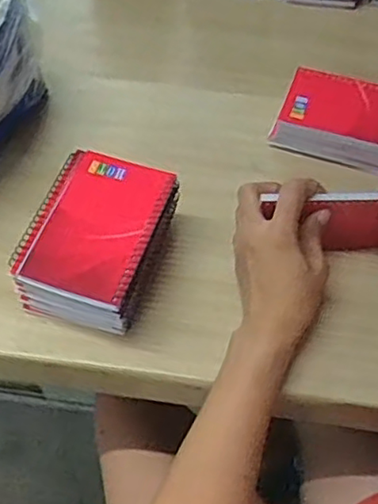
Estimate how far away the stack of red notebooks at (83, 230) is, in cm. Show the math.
Opposite edges: (118, 157), (61, 319)
True size ≈ 14.5 cm
Size in pixels = √((118 - 61)² + (319 - 157)²) = 172 px
Focal length ≈ 640 px
Depth = focal length × true size / size in pixels = 640 × 14.5 / 172 = 54.0 cm
